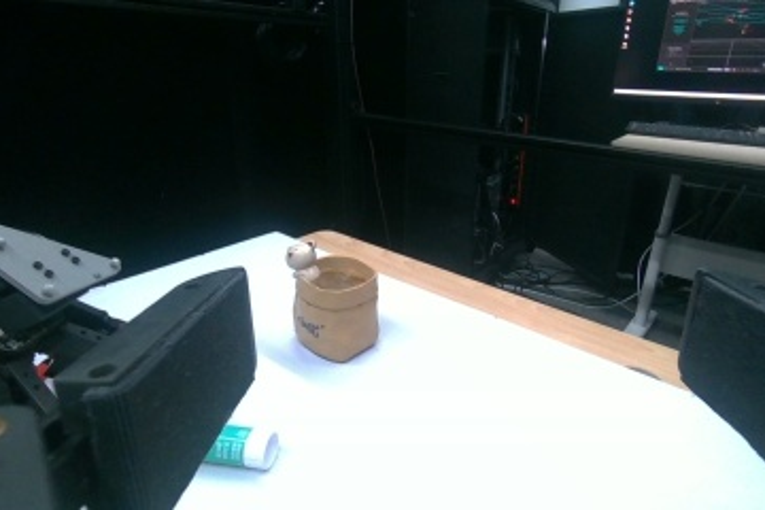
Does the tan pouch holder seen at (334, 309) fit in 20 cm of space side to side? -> yes
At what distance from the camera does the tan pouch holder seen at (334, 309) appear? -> About 40.7 cm from the camera.
